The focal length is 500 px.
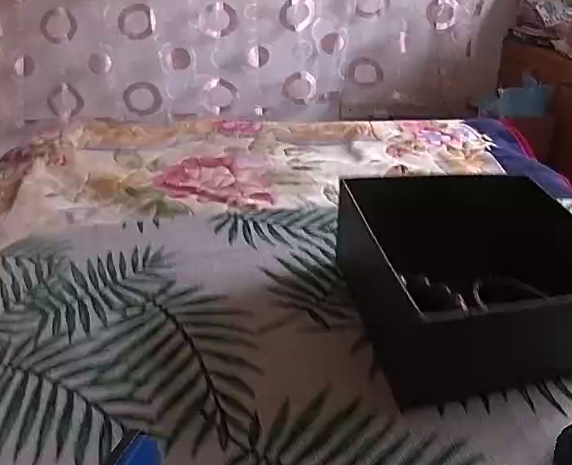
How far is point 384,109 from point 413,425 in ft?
6.922

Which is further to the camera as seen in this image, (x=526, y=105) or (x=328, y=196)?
(x=526, y=105)

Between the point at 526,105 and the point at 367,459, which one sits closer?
the point at 367,459

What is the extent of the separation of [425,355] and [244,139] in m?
1.202

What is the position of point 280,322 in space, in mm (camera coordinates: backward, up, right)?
(-270, -49, -3)

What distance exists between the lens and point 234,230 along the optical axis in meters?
0.355

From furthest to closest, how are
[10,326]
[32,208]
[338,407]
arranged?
[32,208]
[10,326]
[338,407]

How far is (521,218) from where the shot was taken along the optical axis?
30.3 cm

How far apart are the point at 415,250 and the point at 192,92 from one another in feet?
6.196

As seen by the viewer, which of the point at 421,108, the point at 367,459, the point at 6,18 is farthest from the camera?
the point at 421,108

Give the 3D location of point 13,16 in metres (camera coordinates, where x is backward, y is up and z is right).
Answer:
(-1.711, 0.899, -1.135)

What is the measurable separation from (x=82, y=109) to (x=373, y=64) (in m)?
1.248

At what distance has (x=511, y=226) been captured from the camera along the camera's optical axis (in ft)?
1.011

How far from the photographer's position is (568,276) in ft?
0.845

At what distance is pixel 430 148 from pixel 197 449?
1.242 m

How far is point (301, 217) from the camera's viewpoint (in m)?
0.368

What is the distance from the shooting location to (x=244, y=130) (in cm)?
137.3

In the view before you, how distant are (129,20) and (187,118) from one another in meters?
0.497

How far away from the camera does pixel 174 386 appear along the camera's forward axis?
22.9 cm

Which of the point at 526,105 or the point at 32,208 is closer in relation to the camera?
the point at 32,208

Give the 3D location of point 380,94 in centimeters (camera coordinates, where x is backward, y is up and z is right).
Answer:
(-214.6, 61.6, 40.4)

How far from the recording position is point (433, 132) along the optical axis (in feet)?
4.678

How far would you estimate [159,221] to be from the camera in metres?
0.366
